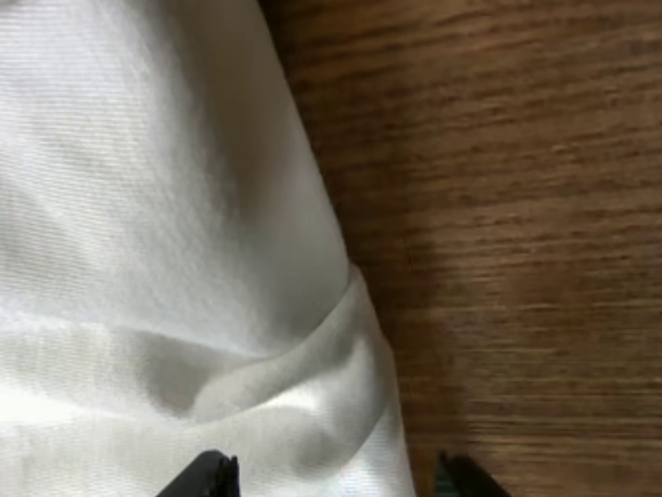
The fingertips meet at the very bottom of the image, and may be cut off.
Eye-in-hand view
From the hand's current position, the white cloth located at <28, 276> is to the left.
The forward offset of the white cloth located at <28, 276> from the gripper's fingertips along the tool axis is 39 mm.
